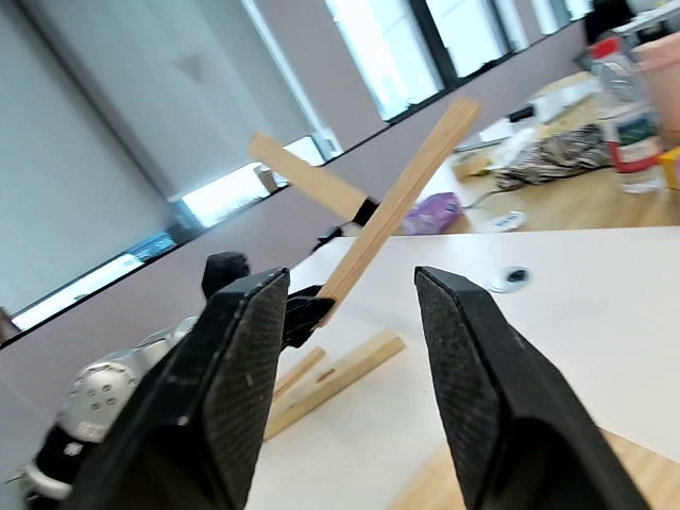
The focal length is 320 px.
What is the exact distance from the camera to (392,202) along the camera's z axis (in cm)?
27.4

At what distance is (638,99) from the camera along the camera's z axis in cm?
44.9

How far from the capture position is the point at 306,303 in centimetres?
28.3

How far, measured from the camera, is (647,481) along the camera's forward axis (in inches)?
7.01

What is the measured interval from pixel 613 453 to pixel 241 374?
0.063 metres

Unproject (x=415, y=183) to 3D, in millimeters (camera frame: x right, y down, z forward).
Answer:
(57, -67, 270)

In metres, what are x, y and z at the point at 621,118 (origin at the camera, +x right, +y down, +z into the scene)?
(0.397, -0.210, 0.466)

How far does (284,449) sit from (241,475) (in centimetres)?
36.9

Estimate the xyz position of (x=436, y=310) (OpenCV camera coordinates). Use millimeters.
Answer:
(23, 12, 83)

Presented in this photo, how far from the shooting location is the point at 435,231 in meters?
0.746

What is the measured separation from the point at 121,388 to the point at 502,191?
80.4 centimetres

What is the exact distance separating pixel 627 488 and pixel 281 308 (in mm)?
77

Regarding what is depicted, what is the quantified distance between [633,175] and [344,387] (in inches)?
21.16

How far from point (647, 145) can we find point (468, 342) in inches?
23.89

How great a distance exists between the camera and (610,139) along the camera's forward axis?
49.6 cm

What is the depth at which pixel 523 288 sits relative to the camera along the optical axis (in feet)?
1.397

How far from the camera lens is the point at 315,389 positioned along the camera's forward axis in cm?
44.1

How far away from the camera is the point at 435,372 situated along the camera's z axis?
0.084 meters
